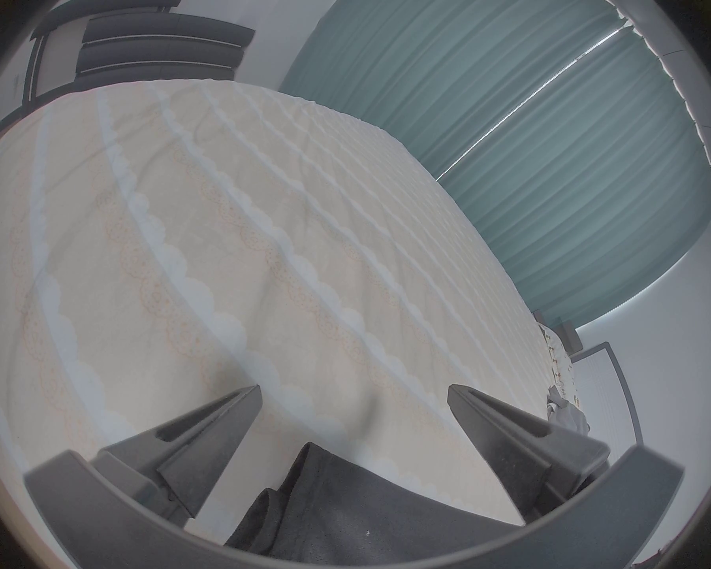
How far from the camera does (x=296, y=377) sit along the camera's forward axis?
4.56 inches

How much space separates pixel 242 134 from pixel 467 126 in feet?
4.802

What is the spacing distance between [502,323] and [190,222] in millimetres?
635

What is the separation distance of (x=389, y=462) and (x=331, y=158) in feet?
1.339

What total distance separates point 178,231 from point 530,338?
1.074 m

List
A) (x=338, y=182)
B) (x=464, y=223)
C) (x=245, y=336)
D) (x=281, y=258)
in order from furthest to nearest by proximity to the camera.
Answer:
(x=464, y=223) → (x=338, y=182) → (x=281, y=258) → (x=245, y=336)

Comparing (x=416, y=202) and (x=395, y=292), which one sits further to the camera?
(x=416, y=202)

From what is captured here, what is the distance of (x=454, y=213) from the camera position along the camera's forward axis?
79.1cm

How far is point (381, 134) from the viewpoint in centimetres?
78.0

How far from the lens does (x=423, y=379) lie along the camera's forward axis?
0.605ft

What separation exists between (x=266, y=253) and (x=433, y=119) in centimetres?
156.8

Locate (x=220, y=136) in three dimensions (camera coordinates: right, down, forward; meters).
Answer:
(-0.156, -0.173, 0.181)

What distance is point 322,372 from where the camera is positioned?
129mm

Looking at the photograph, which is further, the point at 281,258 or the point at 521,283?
the point at 521,283

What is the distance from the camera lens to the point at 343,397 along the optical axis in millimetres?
128

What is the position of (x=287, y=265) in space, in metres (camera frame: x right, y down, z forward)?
(-0.052, -0.015, 0.154)

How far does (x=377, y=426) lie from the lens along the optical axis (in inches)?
5.15

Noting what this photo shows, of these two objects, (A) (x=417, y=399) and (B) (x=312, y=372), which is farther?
(A) (x=417, y=399)

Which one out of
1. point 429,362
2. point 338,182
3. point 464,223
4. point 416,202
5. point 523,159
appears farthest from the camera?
point 523,159

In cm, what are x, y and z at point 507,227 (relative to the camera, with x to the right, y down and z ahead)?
(105.8, -40.3, 121.1)

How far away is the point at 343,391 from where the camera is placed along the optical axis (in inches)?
5.12

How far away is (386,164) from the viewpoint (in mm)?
520
